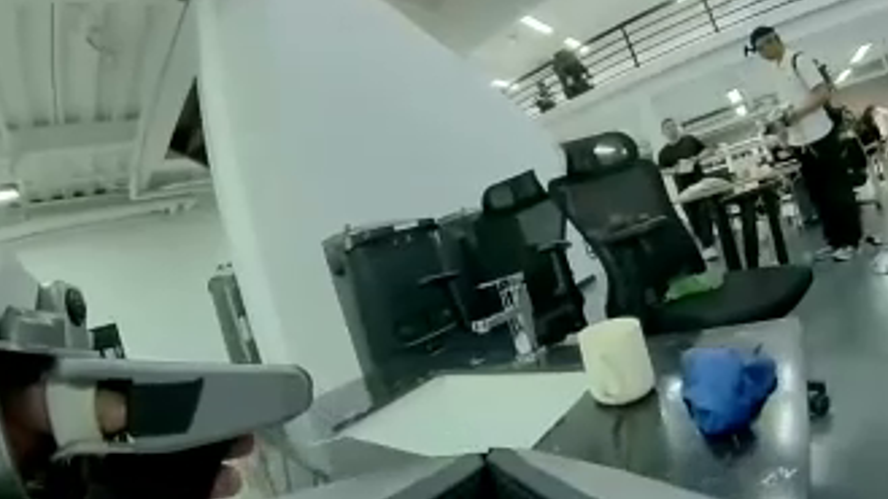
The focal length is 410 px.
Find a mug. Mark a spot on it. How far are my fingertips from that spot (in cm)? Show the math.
Where the fingertips would meet: pixel (470, 448), depth ≈ 10.7 cm
Mug: pixel (619, 360), depth ≈ 48.9 cm
Forward = object depth − fingertip depth = 48.9 − 10.7 = 38.2 cm
Right of the fingertips ≈ 16.1 cm
Down from the fingertips ≈ 7.6 cm
Distance = √(forward² + right² + down²) = √(38.2² + 16.1² + 7.6²) = 42.1 cm
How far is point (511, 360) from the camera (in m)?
0.86
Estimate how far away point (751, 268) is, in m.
1.31
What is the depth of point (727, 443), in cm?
34.2
